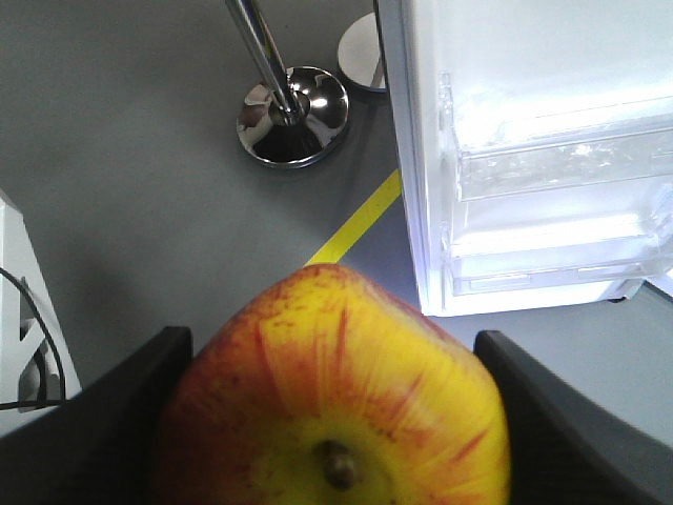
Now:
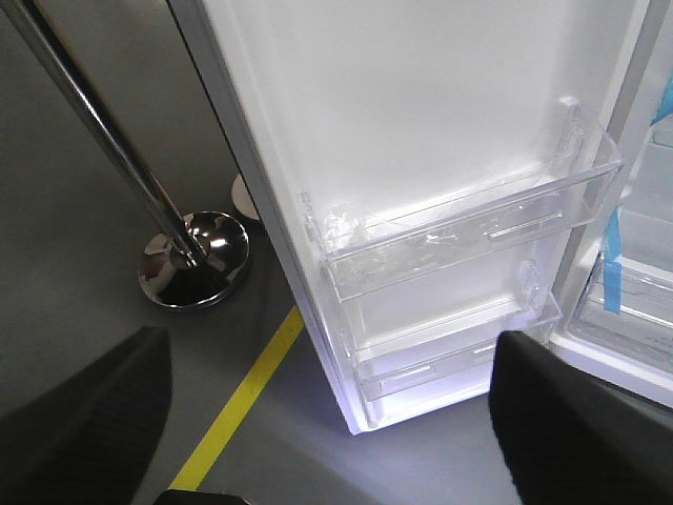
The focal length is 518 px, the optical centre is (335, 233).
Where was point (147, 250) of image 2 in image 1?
[247, 100]
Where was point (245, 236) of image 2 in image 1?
[345, 99]
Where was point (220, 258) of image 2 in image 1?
[318, 119]
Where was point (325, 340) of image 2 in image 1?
[422, 229]
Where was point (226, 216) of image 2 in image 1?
[328, 74]
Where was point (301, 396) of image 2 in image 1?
[378, 269]
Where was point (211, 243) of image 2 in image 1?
[311, 102]
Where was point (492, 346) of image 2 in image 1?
[597, 268]
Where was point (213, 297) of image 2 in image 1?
[306, 159]
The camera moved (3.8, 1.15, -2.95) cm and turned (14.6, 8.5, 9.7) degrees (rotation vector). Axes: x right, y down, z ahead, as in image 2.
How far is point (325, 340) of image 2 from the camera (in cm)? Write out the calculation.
In image 1: (422, 229)
Lens distortion: small
With the camera's turn undone = (422, 229) rotated by (-14.6, -8.5, -9.7) degrees = (355, 354)
Disparity in x = 355 − 325 = 30 px
Pixels from centre = 355 − 335 = 20 px
Depth = (focal length × move right − pixels from centre × move ahead) / disparity = (518 × 3.8 − 20 × (-2.95)) / 30 = (1968.4 − (-59)) / 30 = 2027.4 / 30 = 67.6 cm
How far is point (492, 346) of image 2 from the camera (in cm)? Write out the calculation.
In image 1: (597, 268)
Lens distortion: small
With the camera's turn undone = (597, 268) rotated by (-14.6, -8.5, -9.7) degrees = (528, 360)
Disparity in x = 528 − 492 = 36 px
Pixels from centre = 528 − 335 = 193 px
Depth = (focal length × move right − pixels from centre × move ahead) / disparity = (518 × 3.8 − 193 × (-2.95)) / 36 = (1968.4 − (-569.35)) / 36 = 2537.75 / 36 = 70.5 cm
